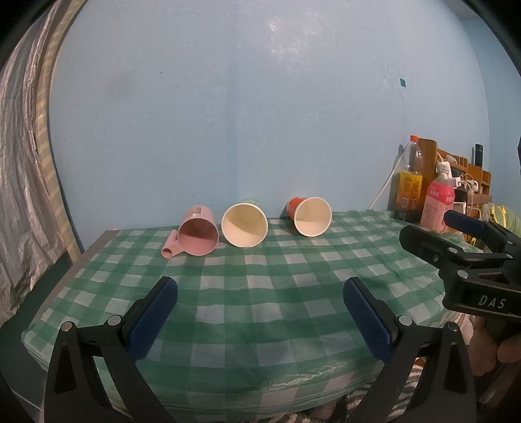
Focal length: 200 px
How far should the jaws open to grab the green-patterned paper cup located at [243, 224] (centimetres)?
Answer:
8.7 cm.
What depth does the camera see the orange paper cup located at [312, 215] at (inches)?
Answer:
18.5 in.
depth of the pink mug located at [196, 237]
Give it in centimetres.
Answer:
39.9 cm.
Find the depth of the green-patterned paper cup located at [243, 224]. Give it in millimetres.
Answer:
411 mm.
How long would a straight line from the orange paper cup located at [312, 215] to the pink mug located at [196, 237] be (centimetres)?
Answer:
27.1 cm.
